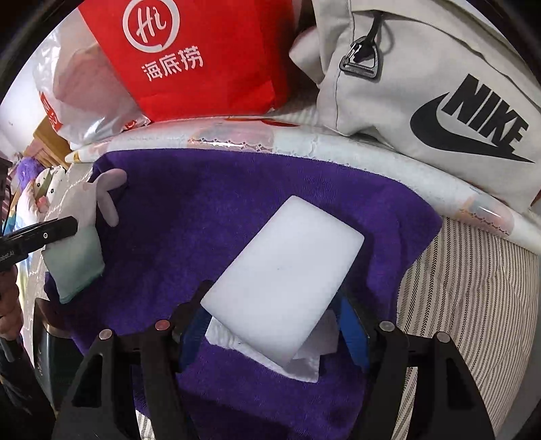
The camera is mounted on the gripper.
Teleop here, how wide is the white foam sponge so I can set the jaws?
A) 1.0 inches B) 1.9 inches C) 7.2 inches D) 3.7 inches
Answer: B)
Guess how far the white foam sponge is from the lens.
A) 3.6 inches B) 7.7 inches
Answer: A)
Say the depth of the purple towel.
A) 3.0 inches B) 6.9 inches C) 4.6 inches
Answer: B)
